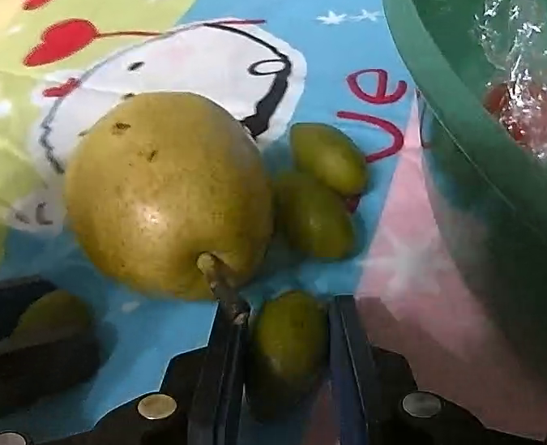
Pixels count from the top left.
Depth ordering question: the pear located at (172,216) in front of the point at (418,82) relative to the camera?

No

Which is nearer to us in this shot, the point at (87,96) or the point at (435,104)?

The point at (435,104)

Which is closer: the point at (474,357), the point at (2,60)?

The point at (474,357)

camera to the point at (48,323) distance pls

0.13 m

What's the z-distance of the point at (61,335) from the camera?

0.12 m

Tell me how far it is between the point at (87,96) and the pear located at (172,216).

0.13 m

